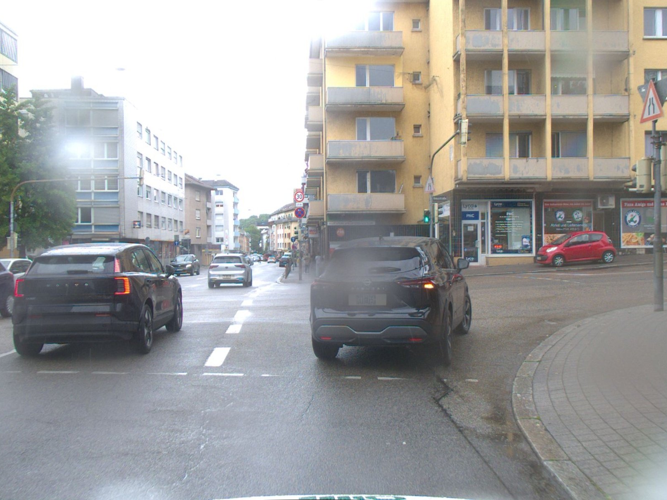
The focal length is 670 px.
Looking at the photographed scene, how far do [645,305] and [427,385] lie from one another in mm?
7969

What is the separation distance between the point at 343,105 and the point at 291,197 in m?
5.89

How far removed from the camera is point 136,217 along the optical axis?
64351mm

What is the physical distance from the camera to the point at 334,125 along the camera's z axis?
129ft

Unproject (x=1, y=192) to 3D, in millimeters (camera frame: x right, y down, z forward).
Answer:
(-21506, -3572, 43029)

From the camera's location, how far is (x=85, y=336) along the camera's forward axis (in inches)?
338

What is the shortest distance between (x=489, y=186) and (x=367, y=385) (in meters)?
26.7

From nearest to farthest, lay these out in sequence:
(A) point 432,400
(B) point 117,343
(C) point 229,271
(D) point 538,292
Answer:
(A) point 432,400, (B) point 117,343, (D) point 538,292, (C) point 229,271

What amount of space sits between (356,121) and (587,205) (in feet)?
44.6

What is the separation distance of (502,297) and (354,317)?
374 inches

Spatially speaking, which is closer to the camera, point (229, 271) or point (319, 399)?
point (319, 399)

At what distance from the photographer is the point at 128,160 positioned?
6210 centimetres

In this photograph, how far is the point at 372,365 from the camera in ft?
26.8

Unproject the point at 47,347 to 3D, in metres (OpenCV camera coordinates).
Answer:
(-3.65, 1.19, 8.53)

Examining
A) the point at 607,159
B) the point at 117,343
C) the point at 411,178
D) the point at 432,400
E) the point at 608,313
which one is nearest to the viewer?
the point at 432,400

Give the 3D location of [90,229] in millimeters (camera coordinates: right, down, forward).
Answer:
(-22031, -1757, 60502)

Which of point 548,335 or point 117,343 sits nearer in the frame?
point 117,343

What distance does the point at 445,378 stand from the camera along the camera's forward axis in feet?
26.5

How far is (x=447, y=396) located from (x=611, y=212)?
29969 millimetres

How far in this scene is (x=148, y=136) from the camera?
7136cm

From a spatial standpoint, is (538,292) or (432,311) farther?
(538,292)

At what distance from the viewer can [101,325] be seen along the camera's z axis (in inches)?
337

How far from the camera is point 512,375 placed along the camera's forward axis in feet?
26.8
